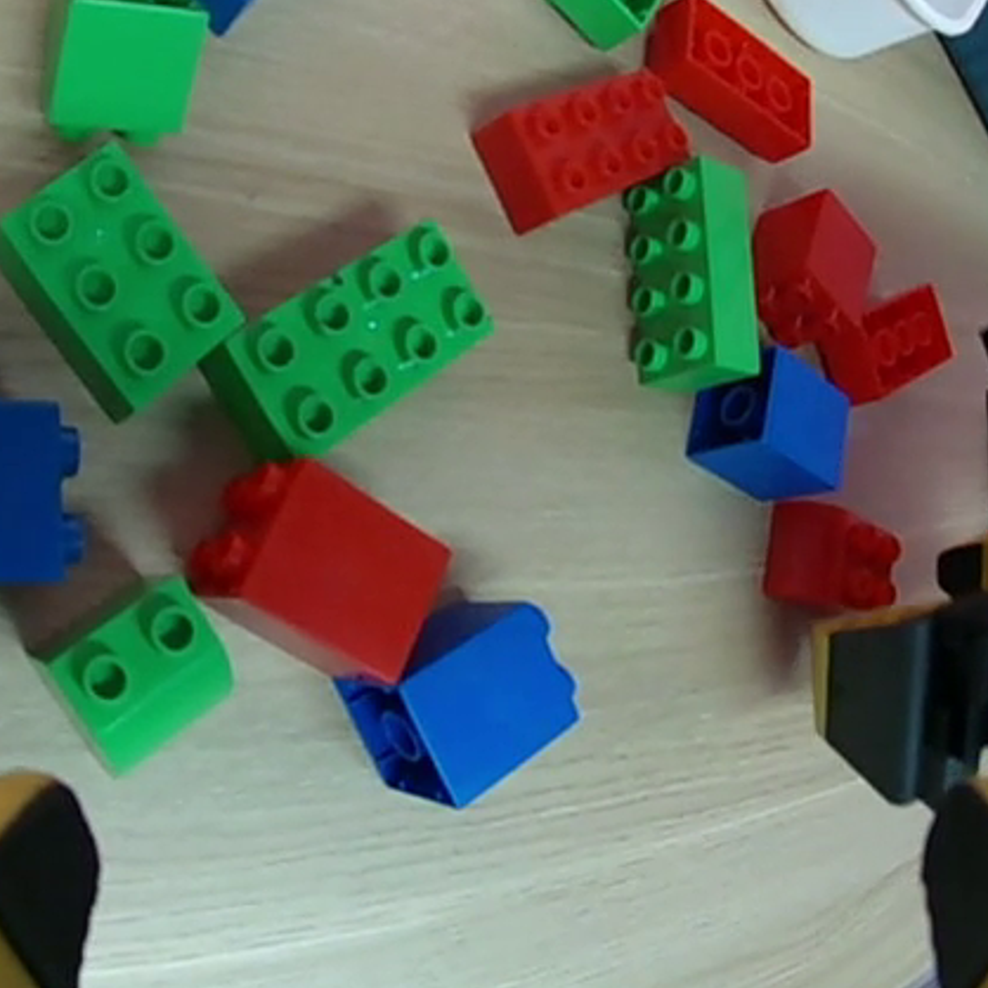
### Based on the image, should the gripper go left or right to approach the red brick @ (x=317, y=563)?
Left.

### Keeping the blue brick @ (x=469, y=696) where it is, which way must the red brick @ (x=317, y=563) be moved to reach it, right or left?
Right.

